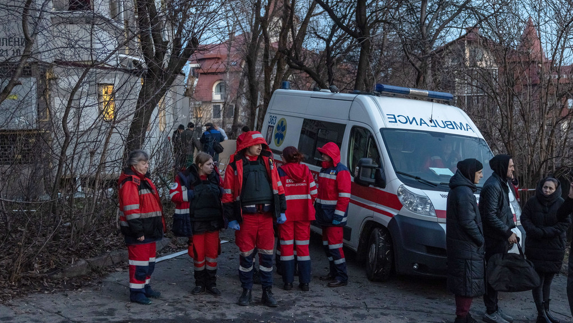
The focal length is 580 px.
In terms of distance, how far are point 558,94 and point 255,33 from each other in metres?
12.4

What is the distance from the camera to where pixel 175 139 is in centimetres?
999

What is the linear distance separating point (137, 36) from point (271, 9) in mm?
17532

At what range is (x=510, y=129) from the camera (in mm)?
10269

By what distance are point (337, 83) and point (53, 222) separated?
1742 cm

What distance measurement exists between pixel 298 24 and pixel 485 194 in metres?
18.3

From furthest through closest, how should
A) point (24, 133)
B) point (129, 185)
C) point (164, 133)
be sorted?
point (164, 133), point (24, 133), point (129, 185)

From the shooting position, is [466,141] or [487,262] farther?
[466,141]

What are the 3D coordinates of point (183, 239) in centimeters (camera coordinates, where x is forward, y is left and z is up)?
(917, 163, -124)

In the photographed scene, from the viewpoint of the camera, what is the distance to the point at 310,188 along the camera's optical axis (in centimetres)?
661

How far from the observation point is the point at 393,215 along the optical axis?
6.87 m

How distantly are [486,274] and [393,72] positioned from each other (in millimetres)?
14174

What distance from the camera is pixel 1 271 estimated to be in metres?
6.15

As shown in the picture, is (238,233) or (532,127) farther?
(532,127)

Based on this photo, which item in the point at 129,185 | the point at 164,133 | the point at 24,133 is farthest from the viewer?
the point at 164,133

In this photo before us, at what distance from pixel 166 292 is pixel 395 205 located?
9.24ft

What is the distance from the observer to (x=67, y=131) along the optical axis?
6.67 metres

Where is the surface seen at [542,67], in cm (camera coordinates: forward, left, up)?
(995, -437, 160)

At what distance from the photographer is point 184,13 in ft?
27.5

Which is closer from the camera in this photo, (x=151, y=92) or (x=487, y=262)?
(x=487, y=262)

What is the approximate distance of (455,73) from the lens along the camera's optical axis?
11.3m

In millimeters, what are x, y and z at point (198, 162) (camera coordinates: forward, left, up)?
(6201, 943, -12)

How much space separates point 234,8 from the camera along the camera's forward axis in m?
10.8
